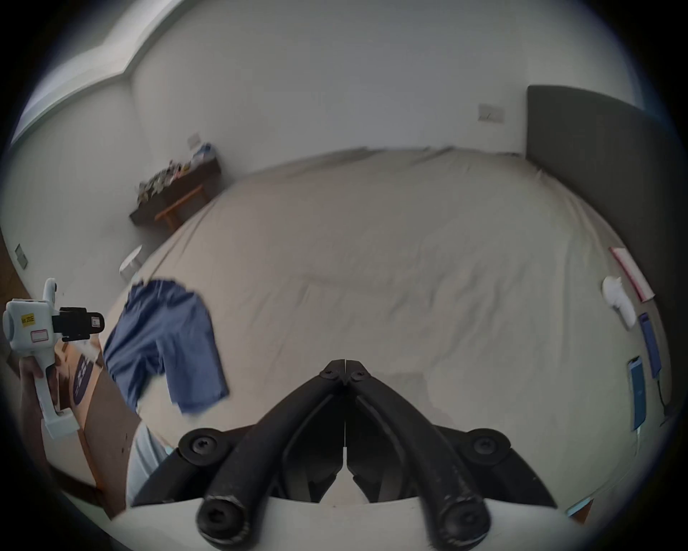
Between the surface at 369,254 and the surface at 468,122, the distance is 45in.
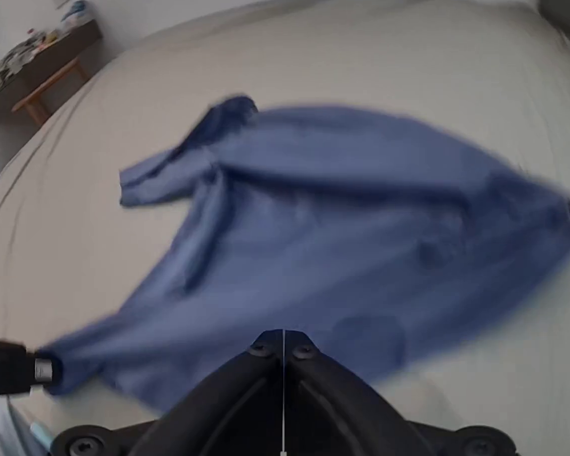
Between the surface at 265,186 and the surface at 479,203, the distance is 9in.
